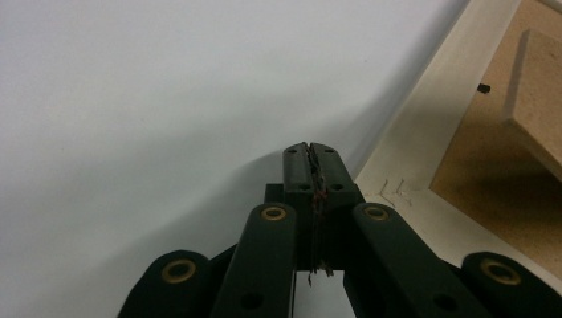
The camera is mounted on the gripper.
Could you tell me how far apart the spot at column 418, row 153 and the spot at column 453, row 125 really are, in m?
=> 0.030 m.
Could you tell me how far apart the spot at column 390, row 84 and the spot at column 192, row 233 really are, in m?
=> 0.113 m.
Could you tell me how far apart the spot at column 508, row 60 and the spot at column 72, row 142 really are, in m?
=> 0.217 m.
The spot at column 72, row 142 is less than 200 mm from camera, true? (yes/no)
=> Yes.
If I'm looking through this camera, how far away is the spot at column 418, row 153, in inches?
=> 4.9 in.
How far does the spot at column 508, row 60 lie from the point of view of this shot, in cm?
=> 15.9 cm.
